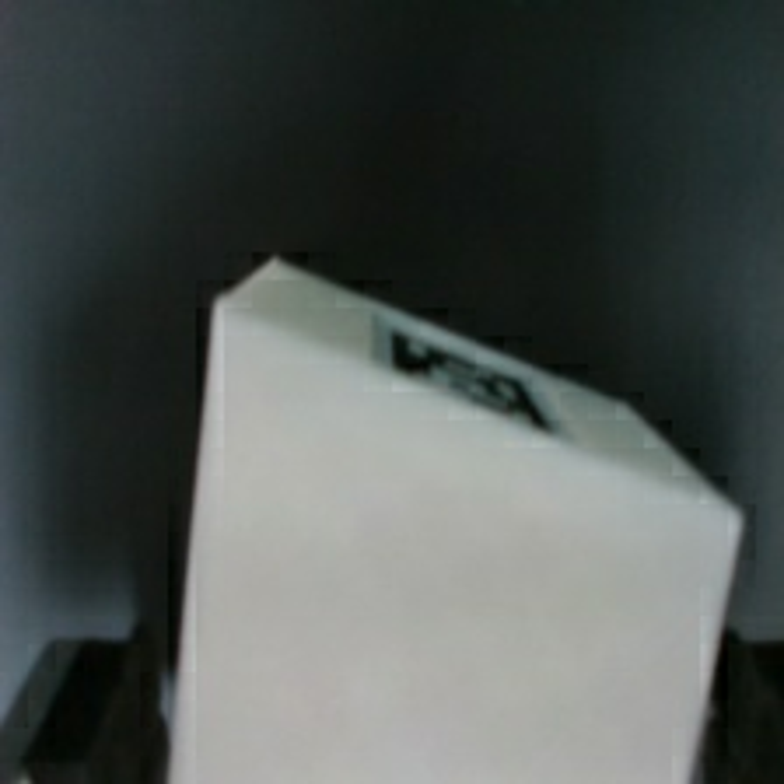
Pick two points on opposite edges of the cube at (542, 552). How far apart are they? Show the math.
Real size: about 6.1 cm
Edge pixels: (195, 518), (731, 571)
Size in the image = sqrt((731 - 195)^2 + (571 - 518)^2) = 539 px
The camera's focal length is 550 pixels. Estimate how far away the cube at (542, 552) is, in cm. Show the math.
Depth = focal length * real size / size in the image = 550 * 6.1 / 539 = 6.2 cm
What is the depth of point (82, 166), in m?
0.086
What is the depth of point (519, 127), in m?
0.087
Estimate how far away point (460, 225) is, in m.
0.089
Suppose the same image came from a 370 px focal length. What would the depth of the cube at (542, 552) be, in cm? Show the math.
Depth = focal length * real size / size in the image = 370 * 6.1 / 539 = 4.2 cm
